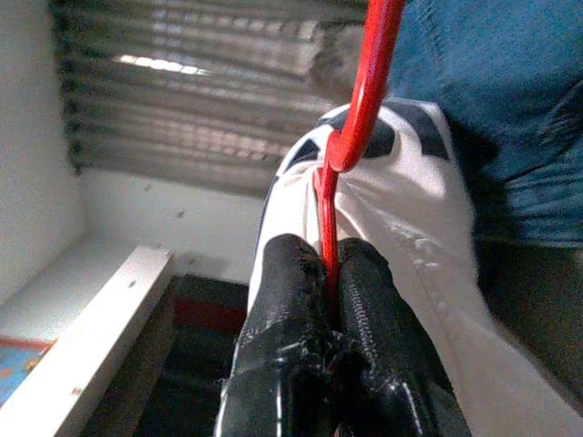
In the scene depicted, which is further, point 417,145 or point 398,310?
point 417,145

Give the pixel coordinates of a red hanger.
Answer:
(360, 100)

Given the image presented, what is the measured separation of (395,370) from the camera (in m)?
0.06

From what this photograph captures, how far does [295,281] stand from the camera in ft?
0.23

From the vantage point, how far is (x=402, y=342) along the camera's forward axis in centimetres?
6.1

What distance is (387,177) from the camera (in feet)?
0.54

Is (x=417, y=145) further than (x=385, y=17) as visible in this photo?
Yes

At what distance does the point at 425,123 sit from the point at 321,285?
0.15 meters

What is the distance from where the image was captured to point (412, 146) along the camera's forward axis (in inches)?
7.01

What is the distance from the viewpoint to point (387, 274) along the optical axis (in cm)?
7.9

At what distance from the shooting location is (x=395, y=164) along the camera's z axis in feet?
0.56

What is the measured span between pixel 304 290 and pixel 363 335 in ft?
0.04

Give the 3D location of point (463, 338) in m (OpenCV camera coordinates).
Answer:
(0.058, 0.042, 0.125)

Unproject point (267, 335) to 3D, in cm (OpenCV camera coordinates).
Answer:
(-0.4, 2.0, 6.1)

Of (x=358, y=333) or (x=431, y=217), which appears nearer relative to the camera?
(x=358, y=333)

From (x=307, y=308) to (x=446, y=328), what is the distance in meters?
0.08

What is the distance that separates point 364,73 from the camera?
0.206 feet
